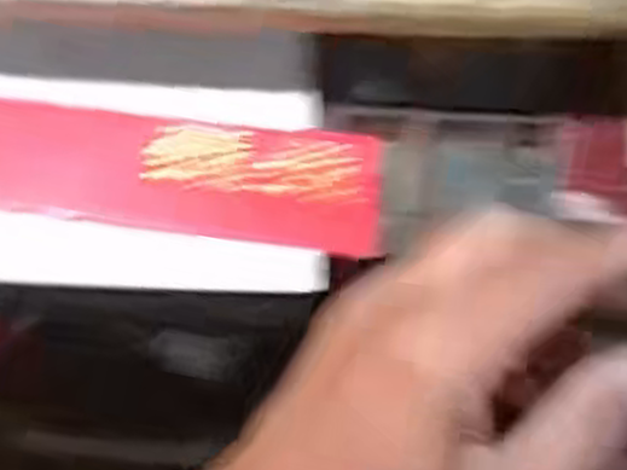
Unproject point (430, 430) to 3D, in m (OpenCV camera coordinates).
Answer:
(0.030, 0.053, 0.279)

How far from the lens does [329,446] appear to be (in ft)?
0.924

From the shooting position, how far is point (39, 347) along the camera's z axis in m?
0.704

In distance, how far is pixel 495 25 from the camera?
370mm

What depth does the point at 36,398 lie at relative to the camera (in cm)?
70.4

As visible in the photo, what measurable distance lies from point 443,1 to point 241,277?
0.130m

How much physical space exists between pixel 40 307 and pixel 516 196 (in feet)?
1.305

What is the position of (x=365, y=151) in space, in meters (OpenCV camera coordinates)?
(0.020, -0.035, 0.408)

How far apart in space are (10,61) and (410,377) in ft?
0.844

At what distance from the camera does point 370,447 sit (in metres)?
0.280

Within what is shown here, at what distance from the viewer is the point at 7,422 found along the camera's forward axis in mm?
696

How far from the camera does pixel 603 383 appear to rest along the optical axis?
30.3 centimetres

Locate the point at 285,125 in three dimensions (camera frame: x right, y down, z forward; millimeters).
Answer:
(-12, -46, 408)

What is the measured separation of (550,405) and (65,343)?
0.480 meters

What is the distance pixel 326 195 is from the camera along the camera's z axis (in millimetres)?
399

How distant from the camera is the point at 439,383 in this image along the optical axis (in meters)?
0.278
